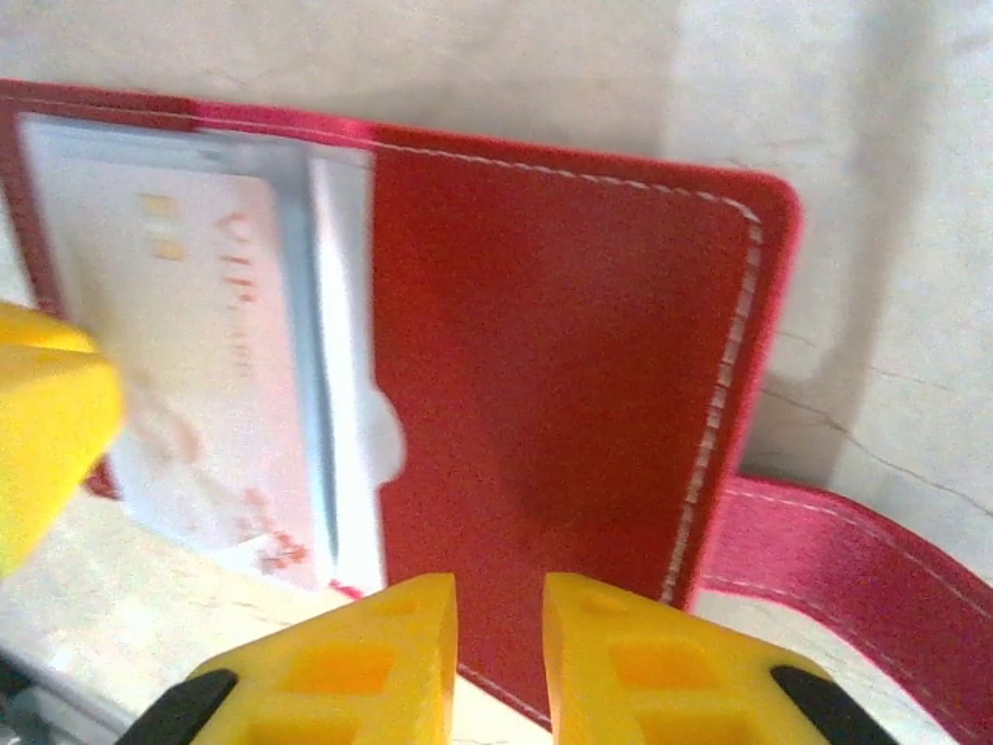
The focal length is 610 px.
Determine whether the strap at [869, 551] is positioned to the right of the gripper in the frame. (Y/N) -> Y.
